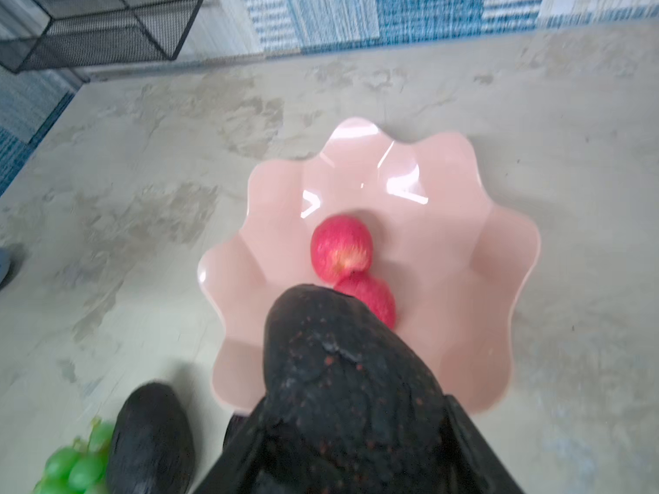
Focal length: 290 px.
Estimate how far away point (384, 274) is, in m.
0.271
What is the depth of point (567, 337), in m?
0.225
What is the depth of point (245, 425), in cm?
7.9
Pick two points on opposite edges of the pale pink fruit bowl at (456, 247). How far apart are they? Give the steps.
True size ≈ 25.3 cm
Edges: (199, 265), (534, 265)
Apparent size = 534 - 199 = 335 px
